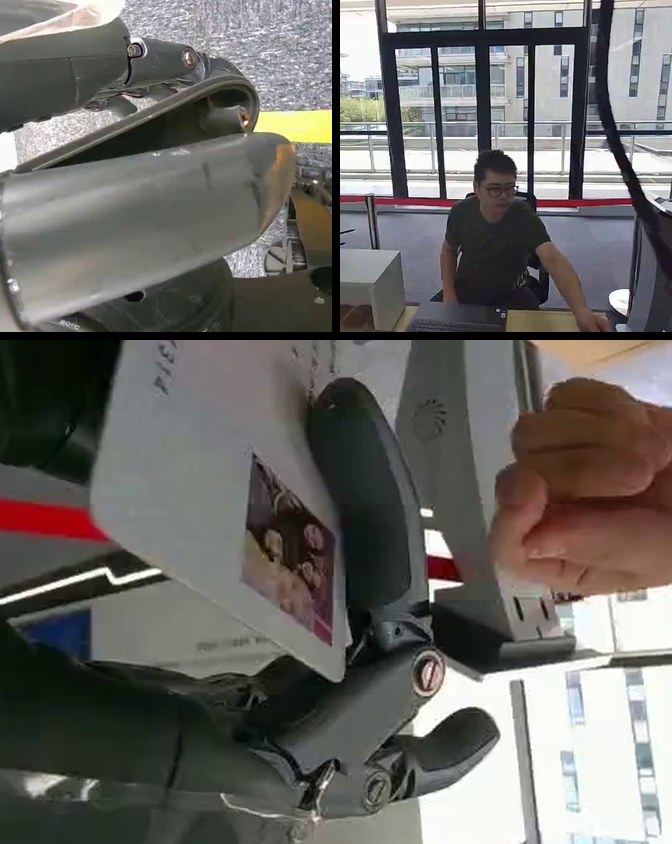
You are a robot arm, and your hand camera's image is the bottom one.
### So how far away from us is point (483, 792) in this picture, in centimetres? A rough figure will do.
Approx. 321 centimetres

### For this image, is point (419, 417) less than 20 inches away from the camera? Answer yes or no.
No

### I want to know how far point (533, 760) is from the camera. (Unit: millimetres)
Approx. 3506 millimetres

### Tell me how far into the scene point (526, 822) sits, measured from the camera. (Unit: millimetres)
Approx. 3437 millimetres

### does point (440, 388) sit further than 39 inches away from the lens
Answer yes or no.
Yes

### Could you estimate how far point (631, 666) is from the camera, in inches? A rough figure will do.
Approx. 125 inches

